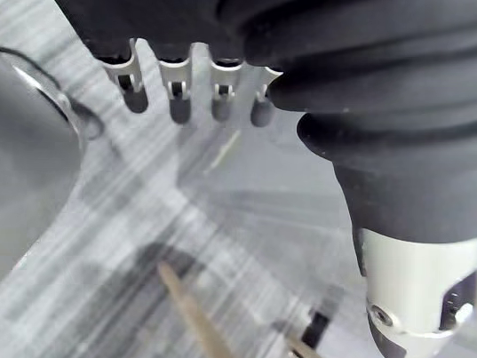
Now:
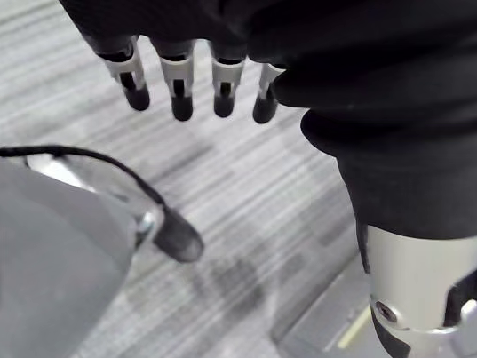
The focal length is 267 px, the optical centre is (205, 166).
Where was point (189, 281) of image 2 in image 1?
[97, 151]
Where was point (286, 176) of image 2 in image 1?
hidden
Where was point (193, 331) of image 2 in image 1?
[110, 189]
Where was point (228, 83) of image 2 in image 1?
on the gripper
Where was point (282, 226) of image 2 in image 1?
hidden
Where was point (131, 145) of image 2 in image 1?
[1, 31]
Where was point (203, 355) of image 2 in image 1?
[123, 204]
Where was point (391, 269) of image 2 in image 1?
on the gripper
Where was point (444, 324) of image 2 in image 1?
on the gripper
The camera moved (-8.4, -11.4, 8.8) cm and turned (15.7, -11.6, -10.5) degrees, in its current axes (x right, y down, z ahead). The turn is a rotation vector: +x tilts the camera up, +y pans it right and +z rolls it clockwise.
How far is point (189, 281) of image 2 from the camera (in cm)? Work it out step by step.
Same point in image 1: (97, 151)
Lens distortion: small
With the camera's turn undone = (97, 151) rotated by (-15.7, 11.6, 10.5) degrees = (153, 210)
Shift in y = 210 - 281 = -71 px
Pixels from centre = 210 - 166 = 44 px
Depth = (focal length * move down - pixels from centre * move ahead) / shift = (267 * (-11.4) - 44 * 8.8) / (-71) = (-3043.8 - 387.2) / (-71) = -3431 / (-71) = 48.3 cm
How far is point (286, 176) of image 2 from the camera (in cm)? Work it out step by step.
Same point in image 1: hidden, so can't triangulate
Estimated depth ≈ 57.6 cm
